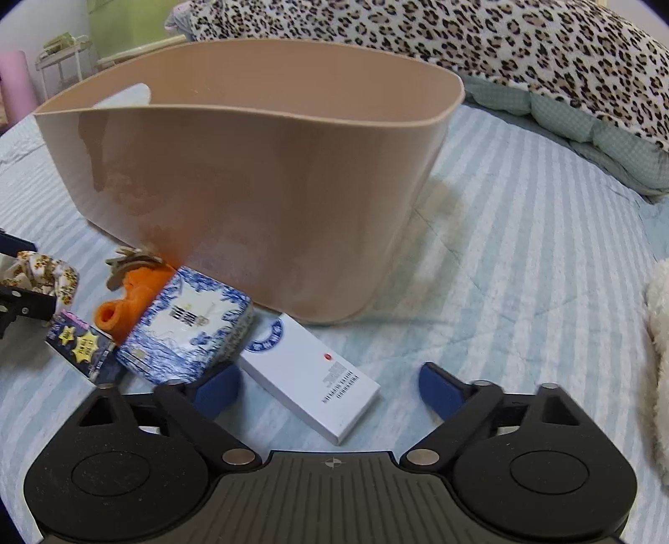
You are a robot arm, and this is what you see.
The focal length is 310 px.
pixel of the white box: [314, 373]
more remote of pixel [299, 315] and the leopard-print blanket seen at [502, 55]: leopard-print blanket seen at [502, 55]
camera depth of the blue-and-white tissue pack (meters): 0.135
